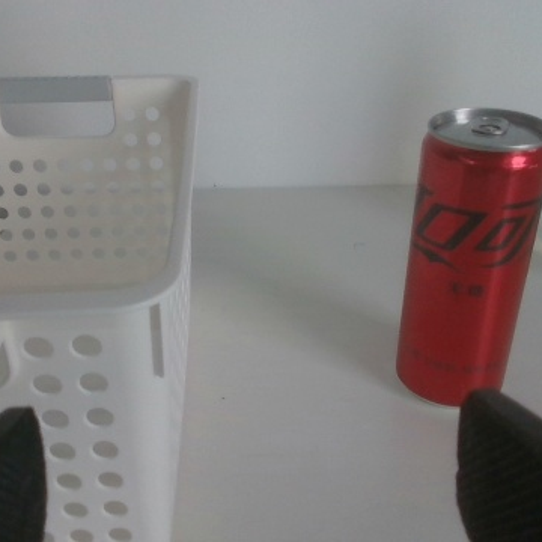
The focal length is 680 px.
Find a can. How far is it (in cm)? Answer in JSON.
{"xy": [485, 152], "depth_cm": 29.0}
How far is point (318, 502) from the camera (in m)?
0.318
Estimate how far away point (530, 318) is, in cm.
45.7
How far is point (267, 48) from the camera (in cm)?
56.4
